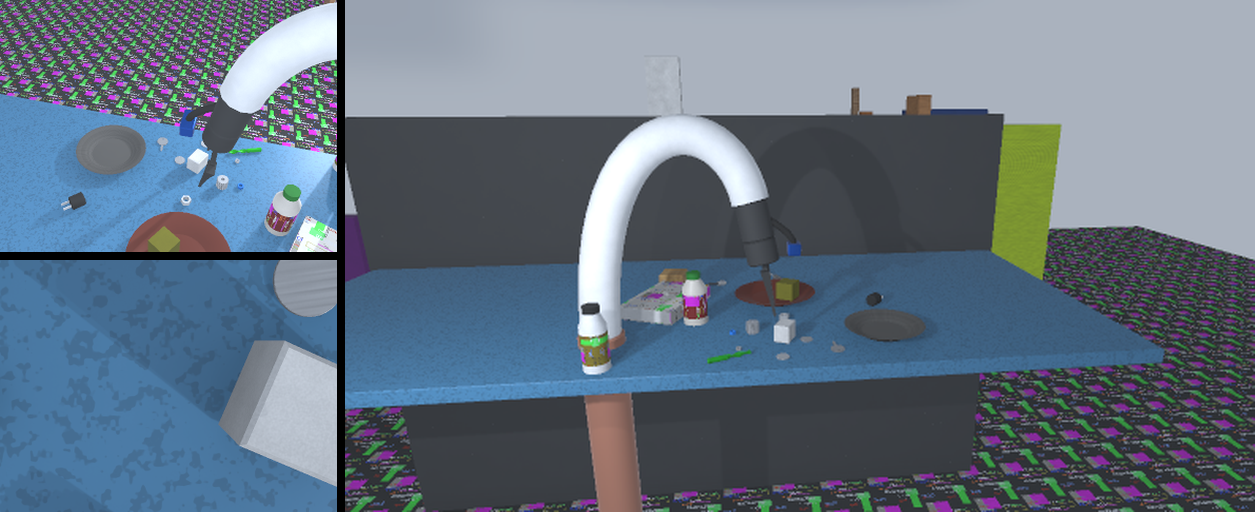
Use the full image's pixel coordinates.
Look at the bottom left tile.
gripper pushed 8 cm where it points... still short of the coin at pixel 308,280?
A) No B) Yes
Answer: A
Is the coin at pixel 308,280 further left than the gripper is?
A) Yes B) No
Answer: B
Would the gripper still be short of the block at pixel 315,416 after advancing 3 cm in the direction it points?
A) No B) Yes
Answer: A
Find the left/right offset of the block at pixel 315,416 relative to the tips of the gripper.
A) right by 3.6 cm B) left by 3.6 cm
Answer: A
